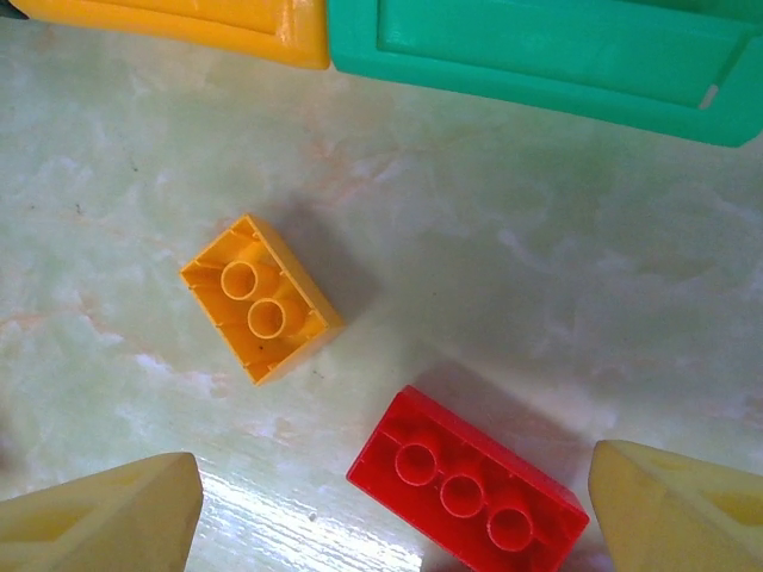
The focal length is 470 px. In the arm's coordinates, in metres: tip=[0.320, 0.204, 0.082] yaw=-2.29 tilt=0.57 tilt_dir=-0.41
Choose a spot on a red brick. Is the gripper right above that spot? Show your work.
Red brick: pixel (467, 483)
Where the gripper would land: (424, 421)
Gap right in the image ≈ 0.013 m
Gap up in the image ≈ -0.019 m
Image right, in the arm's axes = (cos(yaw), sin(yaw)) = (cos(-2.29), sin(-2.29)) = (-0.659, -0.752)
Image up, in the arm's axes = (-sin(yaw), cos(yaw)) = (0.752, -0.659)
Move = gap right × image right + gap up × image up = 0.013 × (-0.659, -0.752) + (-0.019) × (0.752, -0.659) = (-0.023, 0.003) m
Target = tip + move = (0.320, 0.204) + (-0.023, 0.003) = (0.297, 0.207) m
Length of the move = √((-0.023)² + 0.003²) = 0.023 m
Lined up (within 0.02 m)? 0.023 ≥ 0.02, so no
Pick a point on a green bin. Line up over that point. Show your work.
Green bin: pixel (549, 48)
Where the gripper would land: (424, 421)
Gap right in the image ≈ 0.039 m
Gap up in the image ≈ 0.101 m
Image right, in the arm's axes = (cos(yaw), sin(yaw)) = (cos(-2.29), sin(-2.29)) = (-0.659, -0.752)
Image up, in the arm's axes = (-sin(yaw), cos(yaw)) = (0.752, -0.659)
Move = gap right × image right + gap up × image up = 0.039 × (-0.659, -0.752) + 0.101 × (0.752, -0.659) = (0.050, -0.096) m
Target = tip + move = (0.320, 0.204) + (0.050, -0.096) = (0.370, 0.108) m
Length of the move = √(0.050² + (-0.096)²) = 0.108 m
Already lined up (within 0.02 m)? 0.108 ≥ 0.02, so no
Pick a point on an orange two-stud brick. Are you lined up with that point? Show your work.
Orange two-stud brick: pixel (260, 298)
Where the gripper would land: (424, 421)
Gap right in the image ≈ -0.053 m
Gap up in the image ≈ 0.040 m
Image right, in the arm's axes = (cos(yaw), sin(yaw)) = (cos(-2.29), sin(-2.29)) = (-0.659, -0.752)
Image up, in the arm's axes = (-sin(yaw), cos(yaw)) = (0.752, -0.659)
Move = gap right × image right + gap up × image up = -0.053 × (-0.659, -0.752) + 0.040 × (0.752, -0.659) = (0.065, 0.013) m
Target = tip + move = (0.320, 0.204) + (0.065, 0.013) = (0.385, 0.217) m
Length of the move = √(0.065² + 0.013²) = 0.066 m
Lined up (within 0.02 m)? 0.066 ≥ 0.02, so no
